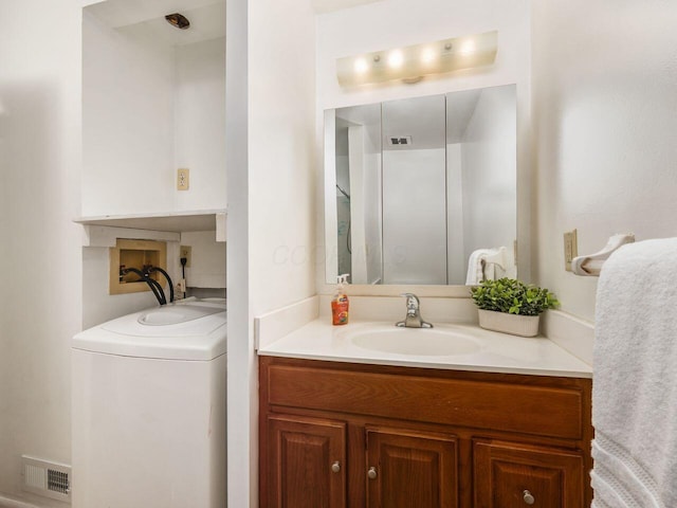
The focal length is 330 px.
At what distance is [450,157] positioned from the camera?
146 cm

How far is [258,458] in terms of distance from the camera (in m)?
1.03

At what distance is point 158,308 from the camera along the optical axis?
138 centimetres

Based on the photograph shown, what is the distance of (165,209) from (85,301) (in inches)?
21.8

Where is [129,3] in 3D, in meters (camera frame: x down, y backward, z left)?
(-0.96, -1.25, 0.81)

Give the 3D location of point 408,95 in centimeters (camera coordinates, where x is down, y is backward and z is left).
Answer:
(-75, -155, -33)

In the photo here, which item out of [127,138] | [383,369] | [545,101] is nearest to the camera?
[383,369]

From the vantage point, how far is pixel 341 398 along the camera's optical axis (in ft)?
3.18

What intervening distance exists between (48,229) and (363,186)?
54.8 inches

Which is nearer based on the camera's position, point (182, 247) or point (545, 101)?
point (545, 101)

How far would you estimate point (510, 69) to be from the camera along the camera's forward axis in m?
1.43

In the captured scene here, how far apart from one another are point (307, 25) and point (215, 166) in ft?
2.62

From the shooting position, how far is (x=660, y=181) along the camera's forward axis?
64 centimetres

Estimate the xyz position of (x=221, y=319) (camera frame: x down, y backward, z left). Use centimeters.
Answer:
(23, -117, 42)

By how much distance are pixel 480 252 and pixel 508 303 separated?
280 mm

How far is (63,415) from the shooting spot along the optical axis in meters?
1.38

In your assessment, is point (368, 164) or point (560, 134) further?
point (368, 164)

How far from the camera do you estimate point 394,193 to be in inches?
60.1

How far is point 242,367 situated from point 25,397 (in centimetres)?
122

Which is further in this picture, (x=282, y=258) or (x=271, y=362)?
(x=282, y=258)

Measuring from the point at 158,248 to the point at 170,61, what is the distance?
0.96 m

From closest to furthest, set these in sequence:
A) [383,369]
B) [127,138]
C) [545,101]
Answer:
1. [383,369]
2. [545,101]
3. [127,138]

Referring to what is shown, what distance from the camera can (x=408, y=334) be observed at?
131 cm
